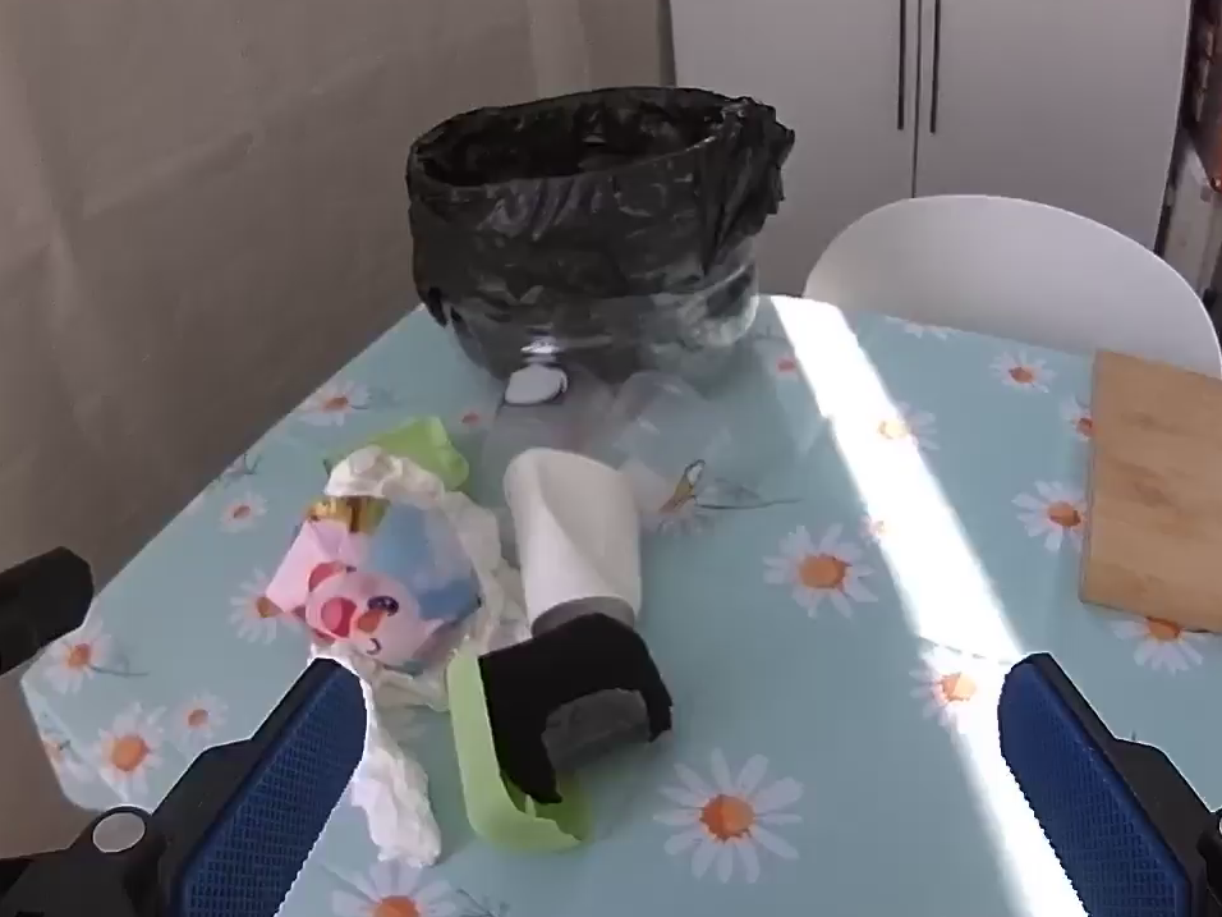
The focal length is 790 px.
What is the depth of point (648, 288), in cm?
46.2
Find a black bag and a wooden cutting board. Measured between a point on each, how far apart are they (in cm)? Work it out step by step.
Black bag: pixel (592, 227), depth ~ 42.6 cm
Wooden cutting board: pixel (1209, 526), depth ~ 39.7 cm
Difference in the image plane ~ 41.0 cm
Depth difference = 42.6 - 39.7 = 2.9 cm
Distance = sqrt(difference in the image plane**2 + depth difference**2) = sqrt(41.0**2 + 2.9**2) = 41.1 cm
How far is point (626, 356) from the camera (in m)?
0.499
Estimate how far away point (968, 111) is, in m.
1.291
